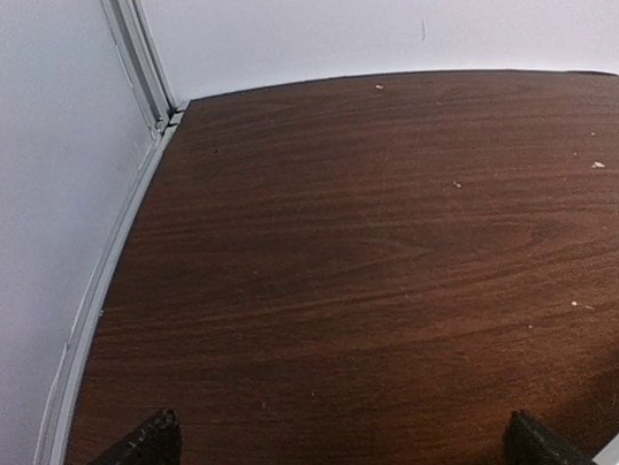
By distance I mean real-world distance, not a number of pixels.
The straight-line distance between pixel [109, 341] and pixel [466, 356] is 195 mm.
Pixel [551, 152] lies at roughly 256 mm from the camera.
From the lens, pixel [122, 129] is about 358 mm away.
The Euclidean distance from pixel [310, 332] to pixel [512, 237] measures 130 mm.
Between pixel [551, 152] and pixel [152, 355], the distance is 309 mm.
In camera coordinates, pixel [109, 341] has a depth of 201 mm.
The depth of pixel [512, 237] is 208 mm.
